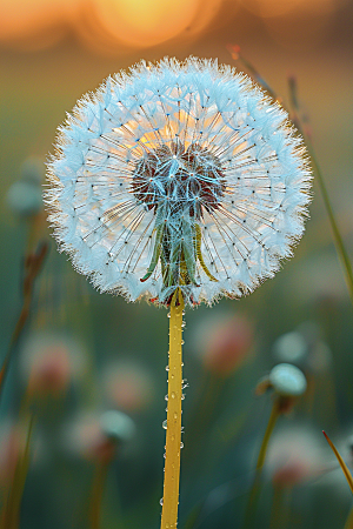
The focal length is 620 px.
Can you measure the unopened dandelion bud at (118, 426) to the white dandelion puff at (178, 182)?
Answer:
roughly 6.3 centimeters
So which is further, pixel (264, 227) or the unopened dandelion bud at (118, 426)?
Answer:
the unopened dandelion bud at (118, 426)
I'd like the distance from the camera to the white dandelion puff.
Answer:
roughly 11.2 centimeters
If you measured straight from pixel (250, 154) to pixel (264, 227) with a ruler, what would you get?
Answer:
roughly 1.5 centimeters
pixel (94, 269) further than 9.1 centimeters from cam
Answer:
yes
